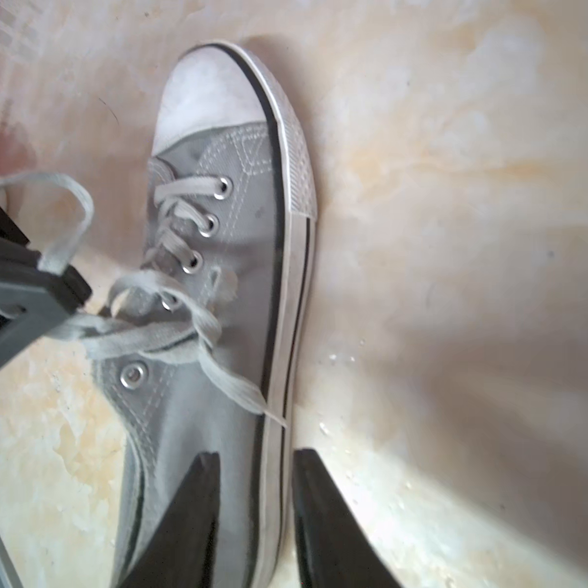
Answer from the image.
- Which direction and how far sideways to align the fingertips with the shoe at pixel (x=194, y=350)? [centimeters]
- left by 2.4 cm
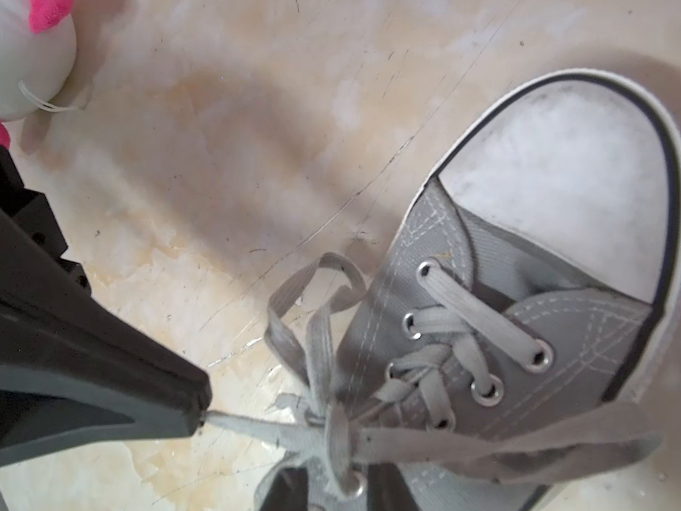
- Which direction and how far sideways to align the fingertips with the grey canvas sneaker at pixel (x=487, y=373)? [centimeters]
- right by 4.6 cm
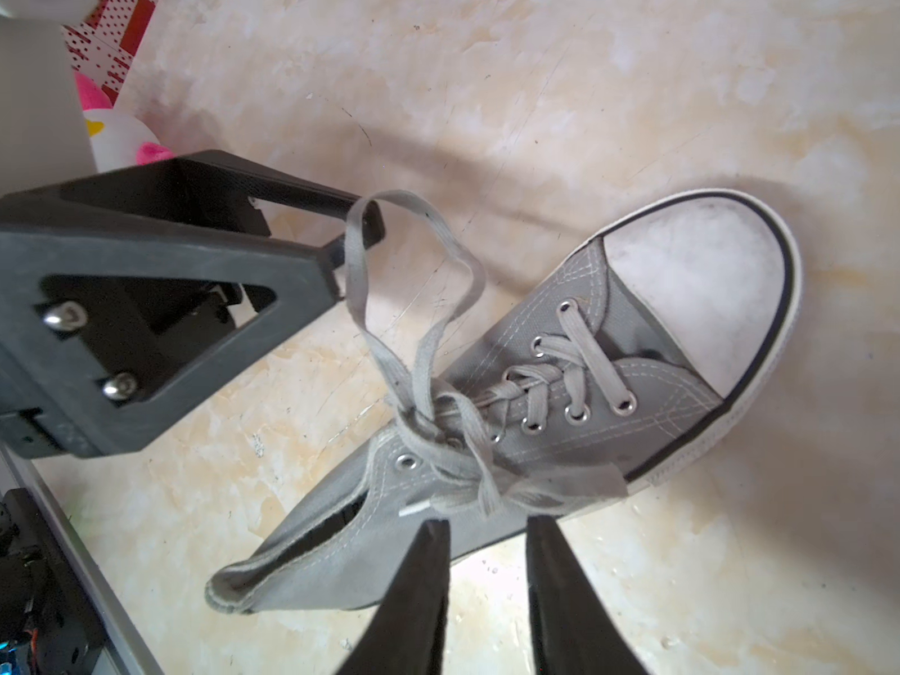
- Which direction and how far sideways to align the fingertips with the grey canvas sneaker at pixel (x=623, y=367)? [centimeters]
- right by 5.0 cm
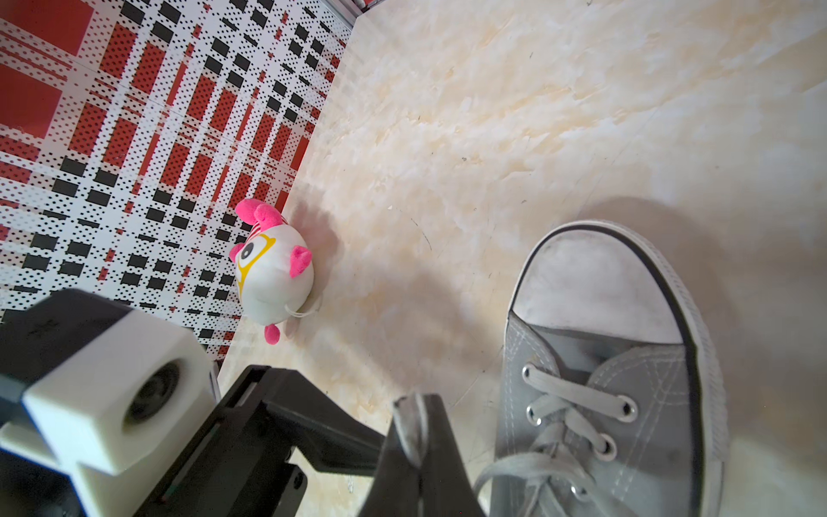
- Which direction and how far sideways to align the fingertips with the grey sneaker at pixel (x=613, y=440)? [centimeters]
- right by 7.8 cm
